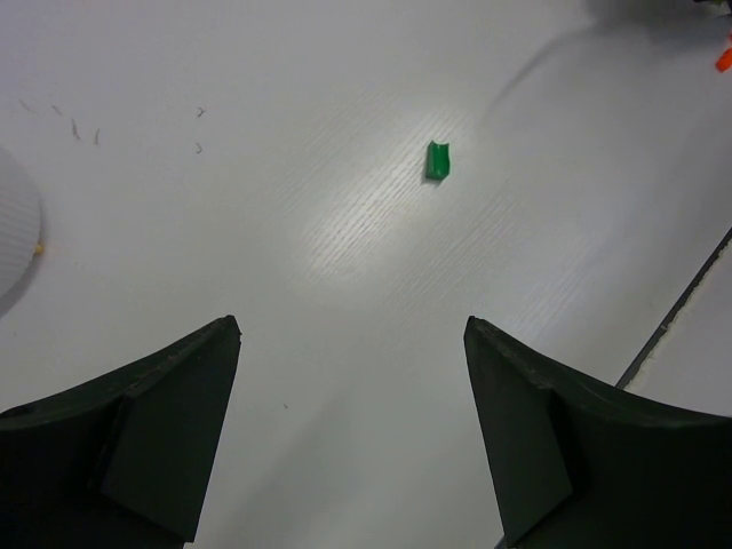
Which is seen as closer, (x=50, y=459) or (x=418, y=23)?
(x=50, y=459)

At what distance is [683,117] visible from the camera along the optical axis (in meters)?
0.443

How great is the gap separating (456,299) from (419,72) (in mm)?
206

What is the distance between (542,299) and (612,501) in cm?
35.6

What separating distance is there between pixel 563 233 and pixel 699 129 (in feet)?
0.626

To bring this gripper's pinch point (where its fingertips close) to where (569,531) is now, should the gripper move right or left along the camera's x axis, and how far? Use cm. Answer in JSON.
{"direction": "right", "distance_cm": 4.2}

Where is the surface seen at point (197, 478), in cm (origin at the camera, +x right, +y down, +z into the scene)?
(-4.5, 5.3, 11.6)

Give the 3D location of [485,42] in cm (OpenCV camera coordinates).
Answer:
(10.8, -21.7, 41.6)

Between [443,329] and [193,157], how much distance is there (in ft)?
0.823

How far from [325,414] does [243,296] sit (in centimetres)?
11.5

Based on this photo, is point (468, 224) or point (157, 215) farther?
point (468, 224)

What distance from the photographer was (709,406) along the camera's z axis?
0.408 meters

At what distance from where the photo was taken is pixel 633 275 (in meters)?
0.415

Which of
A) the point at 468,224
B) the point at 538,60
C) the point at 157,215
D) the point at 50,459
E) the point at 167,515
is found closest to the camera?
the point at 50,459

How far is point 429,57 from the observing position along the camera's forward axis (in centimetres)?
40.6

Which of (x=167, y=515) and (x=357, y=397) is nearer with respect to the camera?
(x=167, y=515)

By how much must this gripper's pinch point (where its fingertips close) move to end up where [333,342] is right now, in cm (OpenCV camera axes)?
(-2.3, 3.7, 21.6)

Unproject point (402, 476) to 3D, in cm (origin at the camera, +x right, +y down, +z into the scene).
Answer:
(2.6, 16.4, 36.3)

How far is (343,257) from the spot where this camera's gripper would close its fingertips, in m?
0.228

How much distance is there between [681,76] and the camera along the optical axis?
0.448 meters

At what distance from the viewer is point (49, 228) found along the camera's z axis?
34.1cm

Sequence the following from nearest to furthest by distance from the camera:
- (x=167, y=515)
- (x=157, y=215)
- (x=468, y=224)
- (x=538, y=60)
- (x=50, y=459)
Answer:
(x=50, y=459) < (x=167, y=515) < (x=157, y=215) < (x=468, y=224) < (x=538, y=60)

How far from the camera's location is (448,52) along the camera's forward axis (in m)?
0.410

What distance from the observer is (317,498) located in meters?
0.351

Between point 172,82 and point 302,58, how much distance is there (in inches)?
4.35

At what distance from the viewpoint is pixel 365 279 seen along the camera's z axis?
1.231 feet

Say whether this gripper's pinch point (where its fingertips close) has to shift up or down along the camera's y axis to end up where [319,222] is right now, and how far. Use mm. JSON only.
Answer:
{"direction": "up", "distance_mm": 62}
